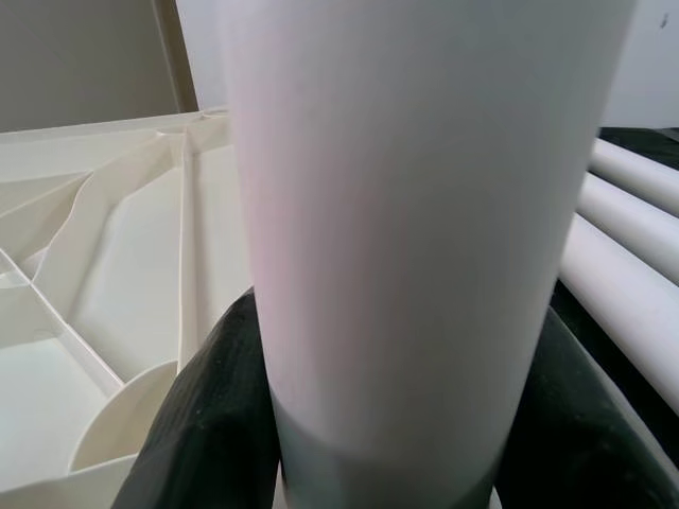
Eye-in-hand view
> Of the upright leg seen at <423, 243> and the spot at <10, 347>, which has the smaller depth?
the upright leg seen at <423, 243>
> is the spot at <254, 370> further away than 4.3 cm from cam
yep
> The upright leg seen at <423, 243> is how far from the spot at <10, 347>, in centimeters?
19.7 cm
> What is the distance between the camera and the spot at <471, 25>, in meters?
0.041 m
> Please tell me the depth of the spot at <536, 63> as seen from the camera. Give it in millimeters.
44 mm
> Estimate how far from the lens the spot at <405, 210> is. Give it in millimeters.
50 mm
